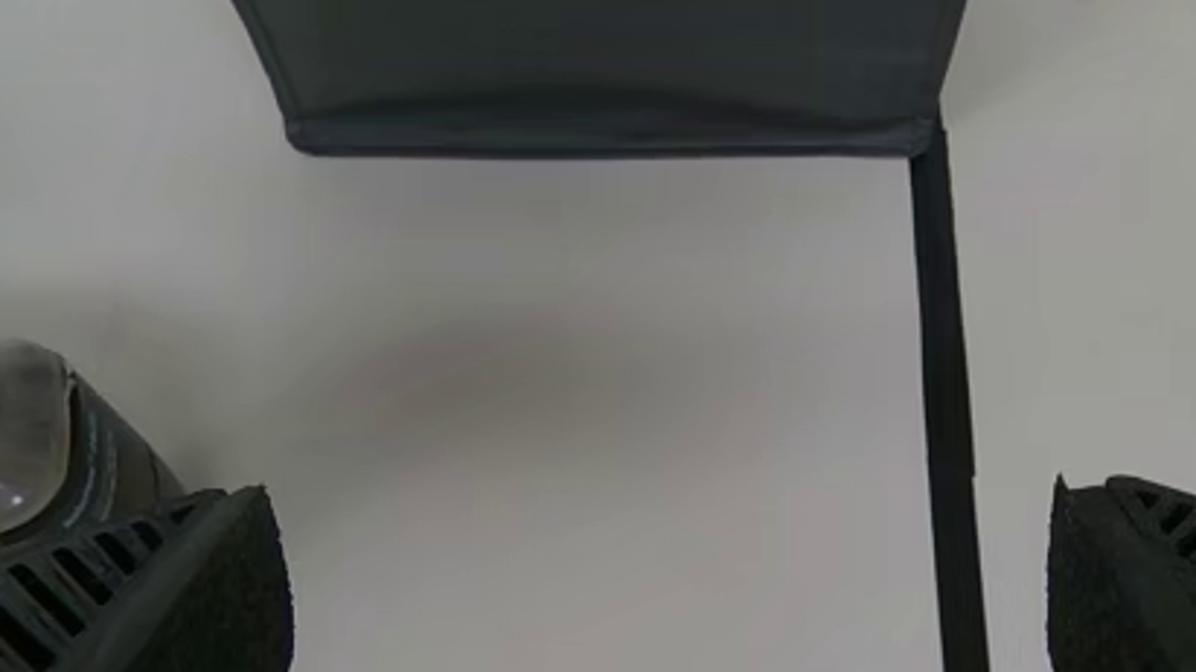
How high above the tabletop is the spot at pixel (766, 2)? 98 mm
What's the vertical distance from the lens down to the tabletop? 433 mm
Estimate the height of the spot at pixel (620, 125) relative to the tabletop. 21 mm
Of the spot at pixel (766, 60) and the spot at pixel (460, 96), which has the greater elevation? the spot at pixel (766, 60)
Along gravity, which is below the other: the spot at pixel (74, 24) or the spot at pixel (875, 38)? the spot at pixel (74, 24)
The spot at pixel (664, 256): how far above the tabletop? 0 mm
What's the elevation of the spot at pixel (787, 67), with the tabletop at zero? 60 mm
